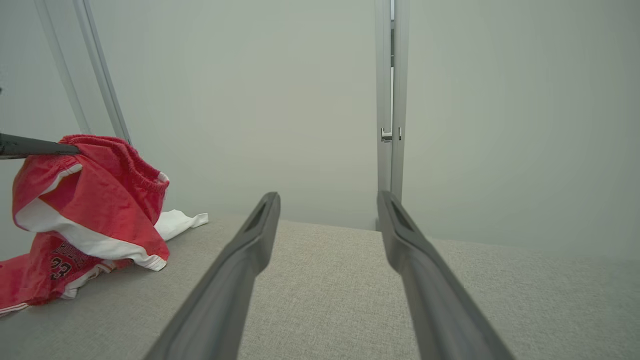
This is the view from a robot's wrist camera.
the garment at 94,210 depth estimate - 0.317 m
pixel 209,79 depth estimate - 0.730 m
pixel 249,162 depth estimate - 0.787 m
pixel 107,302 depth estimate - 0.315 m
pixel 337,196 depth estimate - 0.734 m
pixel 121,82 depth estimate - 0.835 m
